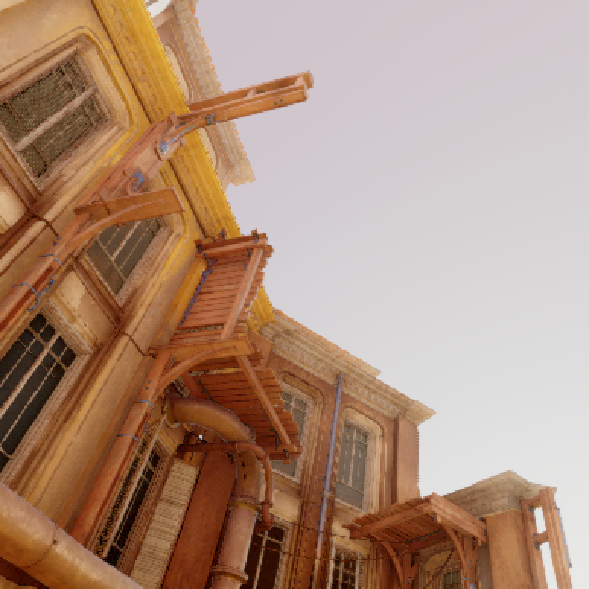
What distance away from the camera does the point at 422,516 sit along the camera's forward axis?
412 inches

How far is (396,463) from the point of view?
526 inches

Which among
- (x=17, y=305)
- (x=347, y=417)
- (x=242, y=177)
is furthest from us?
(x=242, y=177)

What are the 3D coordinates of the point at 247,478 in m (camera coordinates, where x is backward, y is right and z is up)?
(-9.73, -0.98, -3.87)

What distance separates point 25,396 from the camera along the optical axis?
6.87 meters

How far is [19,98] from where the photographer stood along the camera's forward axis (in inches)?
309

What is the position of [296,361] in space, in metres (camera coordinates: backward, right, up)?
(-13.90, 0.06, -2.01)

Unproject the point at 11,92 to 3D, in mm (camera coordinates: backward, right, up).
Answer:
(-7491, -3930, 2732)

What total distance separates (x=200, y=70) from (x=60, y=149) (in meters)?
10.3

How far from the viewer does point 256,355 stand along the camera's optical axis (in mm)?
8839

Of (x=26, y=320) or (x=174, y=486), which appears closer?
(x=26, y=320)

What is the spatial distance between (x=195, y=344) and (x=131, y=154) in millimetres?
3546

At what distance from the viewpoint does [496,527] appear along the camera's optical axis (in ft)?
32.9

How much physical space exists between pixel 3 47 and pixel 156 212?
2.72 metres

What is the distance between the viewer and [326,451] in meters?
12.5

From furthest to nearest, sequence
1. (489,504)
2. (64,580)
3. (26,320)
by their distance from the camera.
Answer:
1. (489,504)
2. (26,320)
3. (64,580)

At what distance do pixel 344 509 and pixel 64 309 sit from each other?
27.4ft

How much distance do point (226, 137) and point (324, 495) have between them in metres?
13.1

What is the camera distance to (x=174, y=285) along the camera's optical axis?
10.2 meters

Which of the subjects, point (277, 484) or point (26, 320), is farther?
point (277, 484)

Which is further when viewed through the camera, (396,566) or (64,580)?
(396,566)

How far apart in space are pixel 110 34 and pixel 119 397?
6.37m

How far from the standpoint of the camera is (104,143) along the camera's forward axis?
9.06 meters
